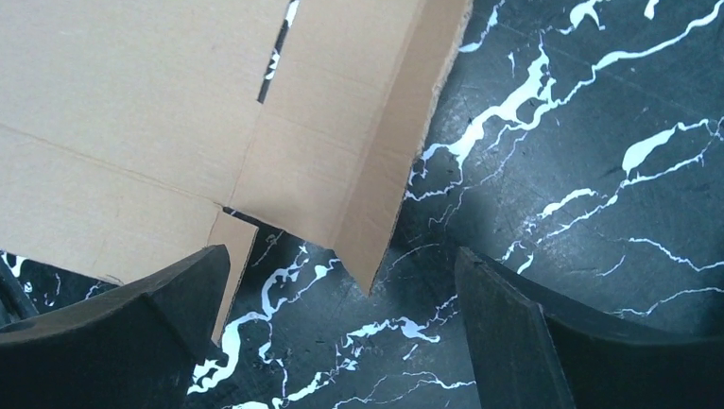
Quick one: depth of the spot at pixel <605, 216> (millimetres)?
193
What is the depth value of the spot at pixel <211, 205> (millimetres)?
229
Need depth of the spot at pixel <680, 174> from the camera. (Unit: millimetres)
186
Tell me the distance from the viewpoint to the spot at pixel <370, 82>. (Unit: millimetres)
209
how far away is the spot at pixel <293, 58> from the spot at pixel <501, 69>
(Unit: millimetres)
105
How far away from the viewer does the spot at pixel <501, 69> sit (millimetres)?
197
